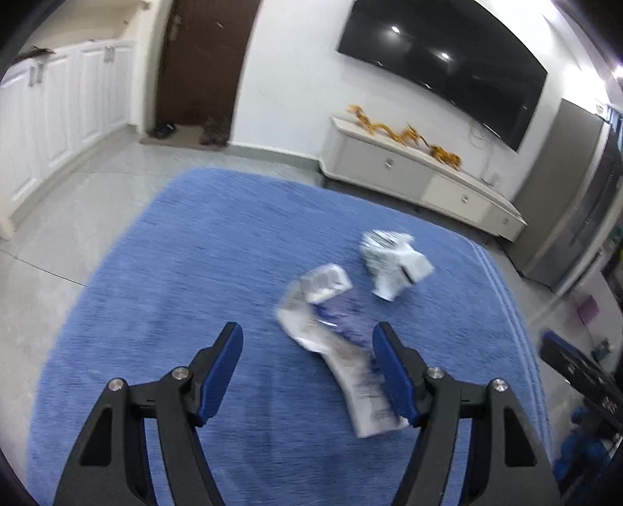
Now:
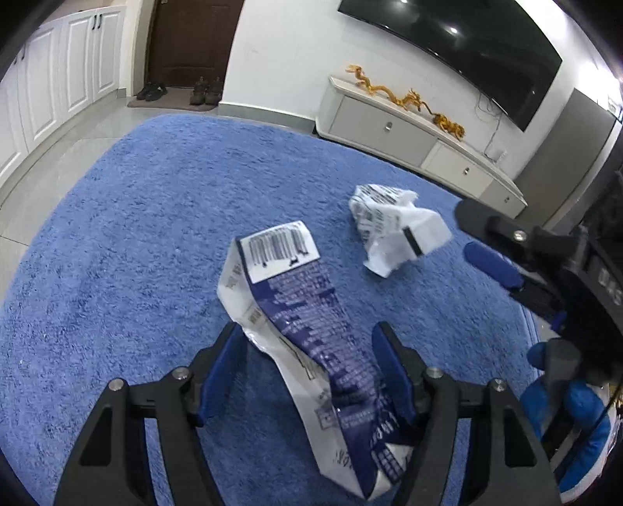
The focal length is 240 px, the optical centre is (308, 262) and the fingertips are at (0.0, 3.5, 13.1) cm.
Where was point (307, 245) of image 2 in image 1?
[341, 279]
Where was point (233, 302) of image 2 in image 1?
[291, 319]
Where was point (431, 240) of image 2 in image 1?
[419, 274]
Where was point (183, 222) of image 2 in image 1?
[241, 265]
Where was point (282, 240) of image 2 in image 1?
[324, 276]
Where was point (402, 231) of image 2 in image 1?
[400, 268]
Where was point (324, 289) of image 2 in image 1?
[357, 307]
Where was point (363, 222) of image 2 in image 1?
[372, 262]
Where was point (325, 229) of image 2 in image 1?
[344, 268]
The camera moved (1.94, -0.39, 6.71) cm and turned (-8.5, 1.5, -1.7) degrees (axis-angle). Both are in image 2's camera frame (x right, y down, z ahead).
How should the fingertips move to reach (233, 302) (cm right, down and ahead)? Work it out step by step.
Same point in image 1: (291, 319)
Lens distortion: small
Corrected for the turn = (291, 319) rotated by (8.5, -1.5, 1.7) degrees = (284, 282)
Disparity in x = 284 - 233 = 51 px
Pixels from centre = 284 - 308 = -24 px
Depth = (focal length × move right - pixels from centre × move ahead) / disparity = (240 × 1.94 - (-24) × 6.71) / 51 = (465.6 - (-161.04)) / 51 = 626.64 / 51 = 12.3 cm
Right of the camera ≈ -4.0 cm
Down from the camera ≈ 2.2 cm
Offset = (right, down, depth) - fingertips = (-4.0, 2.2, 12.3) - (0.0, 3.5, 13.1) = (-4.0, -1.3, -0.8) cm
Between the fingers? maybe
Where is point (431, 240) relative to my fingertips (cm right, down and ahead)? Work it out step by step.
Same point in image 1: (419, 274)
Lens distortion: large, but it mostly cancels out here
Corrected for the turn = (419, 274) rotated by (8.5, -1.5, 1.7) degrees = (412, 242)
Disparity in x = 412 - 431 = -19 px
Pixels from centre = 412 - 308 = 104 px
Depth = (focal length × move right - pixels from centre × move ahead) / disparity = (240 × 1.94 - 104 × 6.71) / (-19) = (465.6 - 697.84) / (-19) = -232.24 / (-19) = 12.2 cm
Right of the camera ≈ 6.9 cm
Down from the camera ≈ -1.2 cm
Offset = (right, down, depth) - fingertips = (6.9, -1.2, 12.2) - (0.0, 3.5, 13.1) = (6.9, -4.7, -0.9) cm
Between the fingers? no
